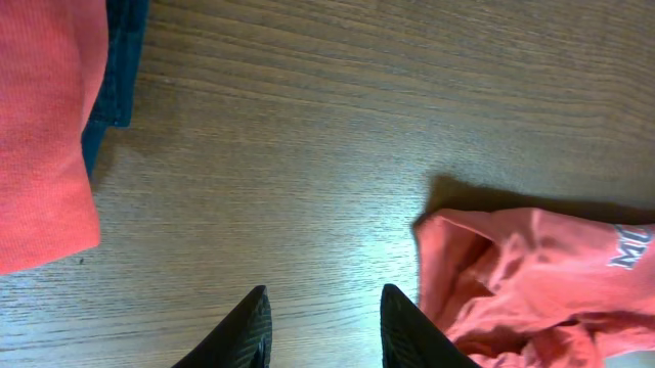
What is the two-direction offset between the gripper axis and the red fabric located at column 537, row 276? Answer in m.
right 0.18 m; down 0.12 m
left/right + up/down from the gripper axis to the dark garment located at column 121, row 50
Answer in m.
left 0.08 m; up 0.06 m
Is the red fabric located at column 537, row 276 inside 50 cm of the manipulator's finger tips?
yes
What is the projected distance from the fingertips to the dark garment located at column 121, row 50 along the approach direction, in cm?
7 cm
